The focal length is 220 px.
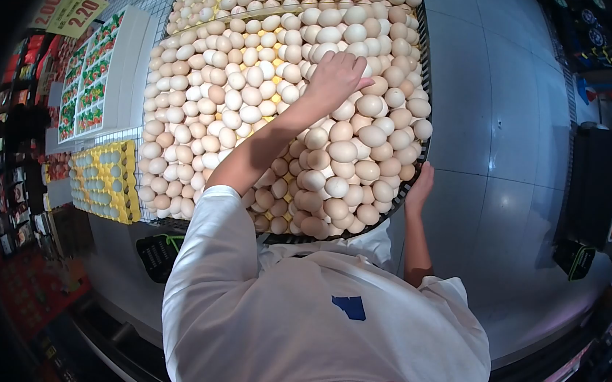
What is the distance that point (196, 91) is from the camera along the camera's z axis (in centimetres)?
49.5

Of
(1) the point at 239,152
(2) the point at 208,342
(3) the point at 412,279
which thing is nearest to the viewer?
(2) the point at 208,342

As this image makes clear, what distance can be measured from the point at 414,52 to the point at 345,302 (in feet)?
1.798

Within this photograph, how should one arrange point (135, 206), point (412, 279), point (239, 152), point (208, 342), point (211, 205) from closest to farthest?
point (208, 342)
point (211, 205)
point (239, 152)
point (412, 279)
point (135, 206)

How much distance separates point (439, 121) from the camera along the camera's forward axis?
1125 millimetres

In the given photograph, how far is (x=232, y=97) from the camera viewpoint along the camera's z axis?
486mm

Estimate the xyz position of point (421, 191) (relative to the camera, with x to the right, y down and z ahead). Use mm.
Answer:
(240, -1, 425)

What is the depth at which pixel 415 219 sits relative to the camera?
1.420 feet

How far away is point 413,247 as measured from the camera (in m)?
0.425

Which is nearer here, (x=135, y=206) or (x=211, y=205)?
(x=211, y=205)

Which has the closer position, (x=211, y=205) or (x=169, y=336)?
(x=169, y=336)

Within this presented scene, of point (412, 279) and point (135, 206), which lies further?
point (135, 206)

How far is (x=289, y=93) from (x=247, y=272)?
0.376m

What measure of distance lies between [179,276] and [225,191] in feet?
0.528

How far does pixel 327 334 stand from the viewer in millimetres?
186

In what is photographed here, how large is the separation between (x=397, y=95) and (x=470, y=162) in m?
1.193

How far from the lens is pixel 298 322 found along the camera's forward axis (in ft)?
0.638

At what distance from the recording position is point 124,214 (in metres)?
0.573

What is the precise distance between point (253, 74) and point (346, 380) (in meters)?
0.572

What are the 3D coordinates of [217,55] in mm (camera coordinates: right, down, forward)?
(-226, -336, 451)

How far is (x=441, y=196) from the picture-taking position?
1391 millimetres

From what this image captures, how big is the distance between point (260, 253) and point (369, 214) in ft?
0.937

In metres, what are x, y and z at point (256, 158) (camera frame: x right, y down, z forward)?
(-0.080, -0.052, 0.352)
